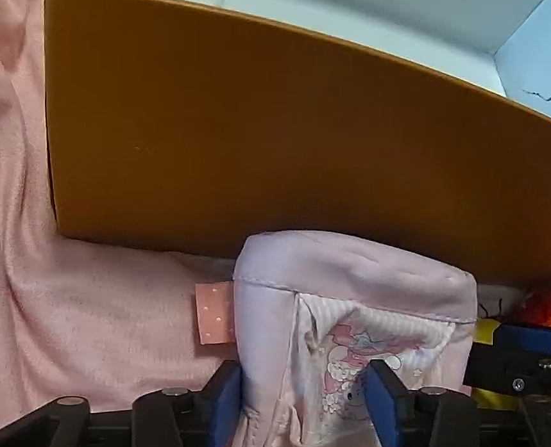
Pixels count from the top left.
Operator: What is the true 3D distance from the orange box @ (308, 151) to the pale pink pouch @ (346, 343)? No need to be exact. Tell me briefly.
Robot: Around 6 cm, point to point.
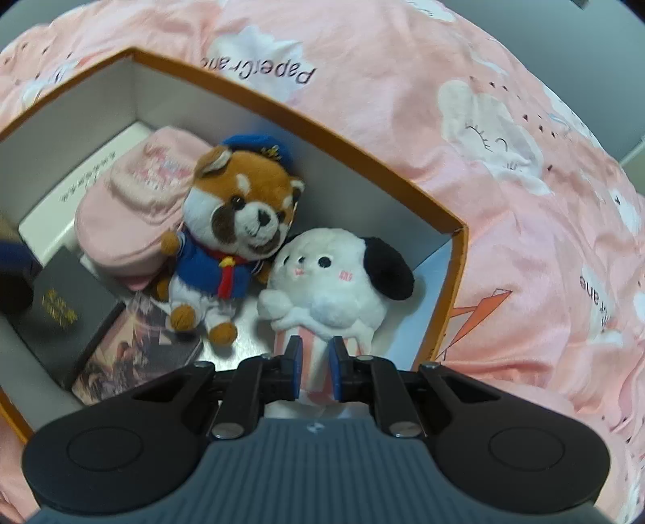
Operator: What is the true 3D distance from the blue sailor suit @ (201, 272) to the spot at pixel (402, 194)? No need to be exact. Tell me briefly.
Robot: Around 13 cm, point to point.
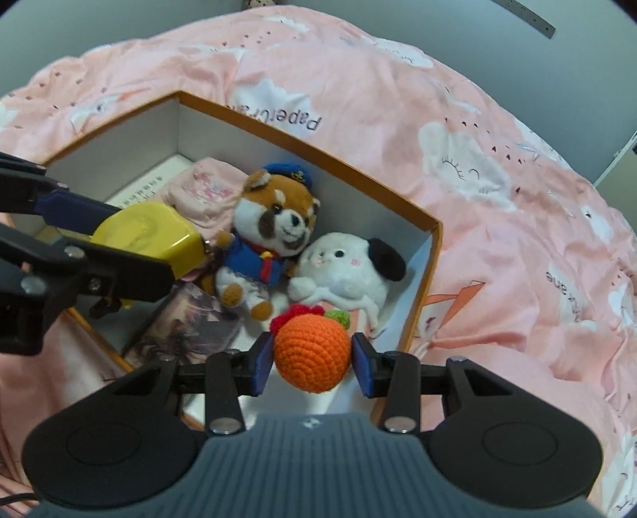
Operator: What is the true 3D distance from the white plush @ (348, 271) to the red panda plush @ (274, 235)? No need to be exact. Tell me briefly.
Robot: Around 6 cm, point to point.
